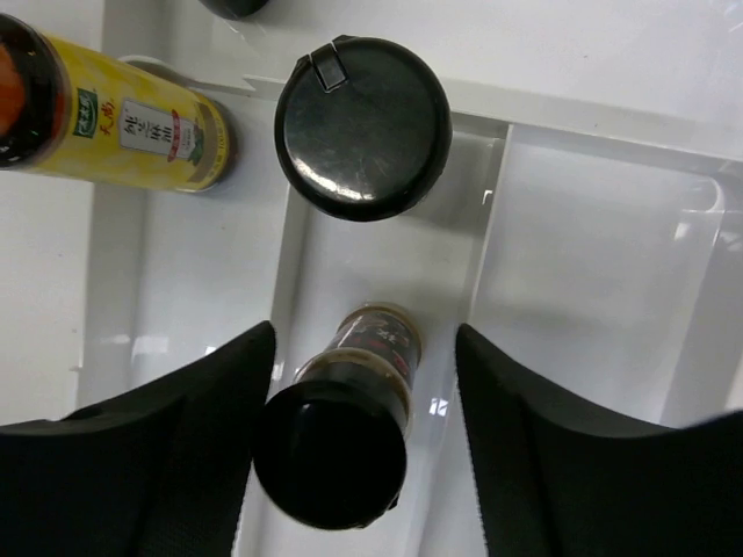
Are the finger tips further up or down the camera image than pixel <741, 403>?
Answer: up
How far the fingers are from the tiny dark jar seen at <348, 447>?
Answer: 0.048 metres
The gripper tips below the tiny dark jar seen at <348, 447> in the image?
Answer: no
